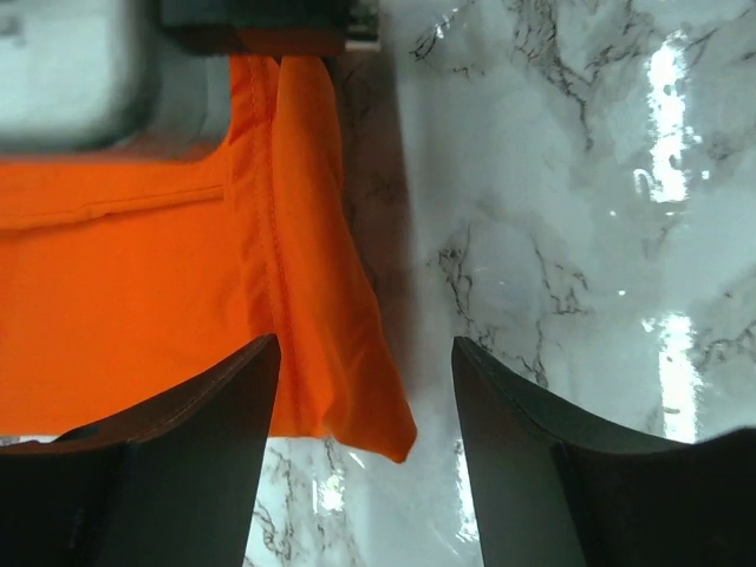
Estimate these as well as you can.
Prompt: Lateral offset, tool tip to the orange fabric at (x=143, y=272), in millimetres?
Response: Left: 116mm.

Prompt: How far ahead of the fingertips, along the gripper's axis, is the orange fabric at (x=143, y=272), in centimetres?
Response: 7.8cm.

